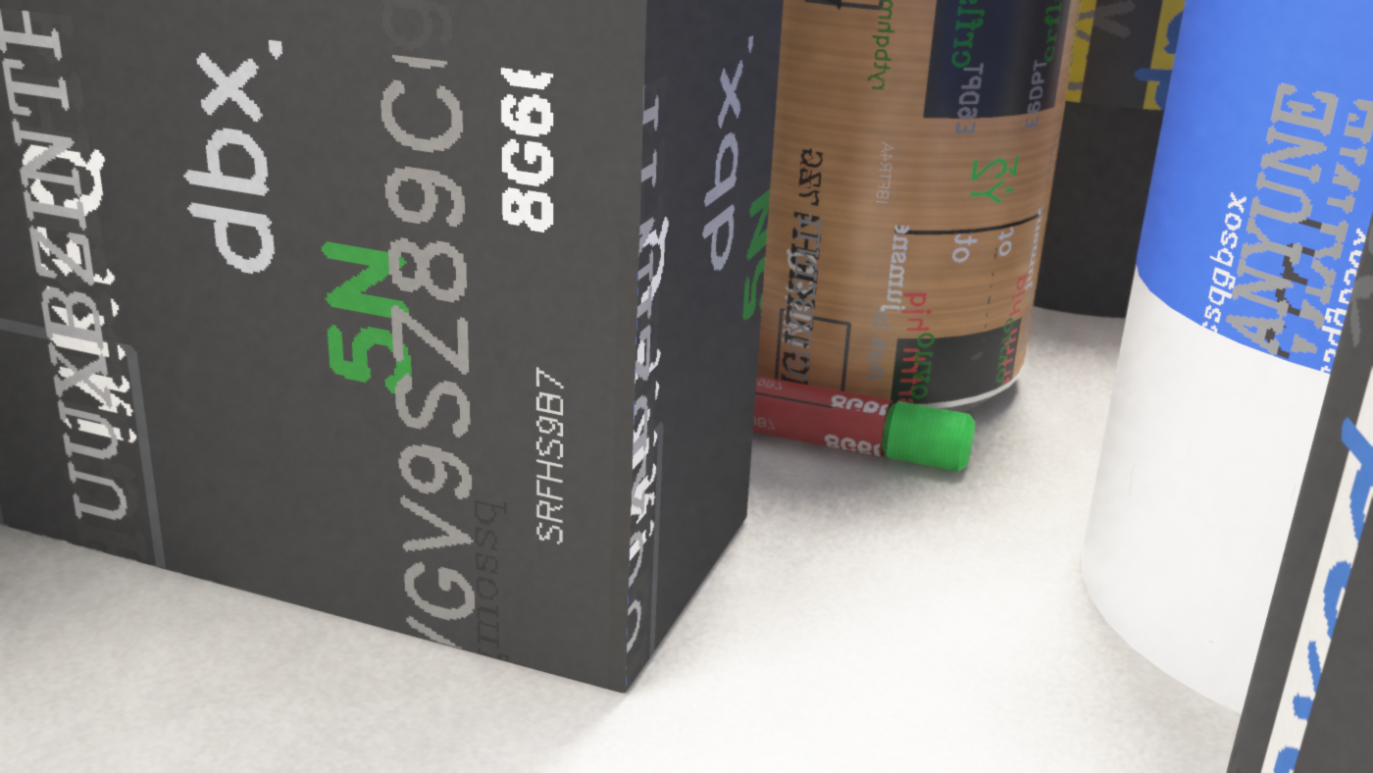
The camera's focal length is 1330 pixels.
[request] How far away does the surface at (289, 261) sit from the point where this was shot? Measure in centimeters.
[reply] 13.6
[request] How far back from the lens is the surface at (116, 292)? Measure in centimeters.
[reply] 14.6
[request] Quick sanity check: the surface at (809, 597) more than 12 centimeters out from the camera? True or false?
[reply] True.
[request] Distance, the surface at (289, 261) to the surface at (1201, 446)? Measure in centimeters.
[reply] 9.7
[request] What's nearer the camera in this picture, the surface at (11, 431) or the surface at (1031, 144)?
[reply] surface at (11, 431)
[request] Range to the surface at (372, 169)? Measure in centimeters.
[reply] 12.8
[request] How far apart, point to point, are the surface at (116, 292) and the surface at (372, 169)? Measure in centimeters.
[reply] 3.8
[request] Please estimate how far the surface at (1031, 144) lies from the surface at (11, 431). Measure in centimeters.
[reply] 14.1
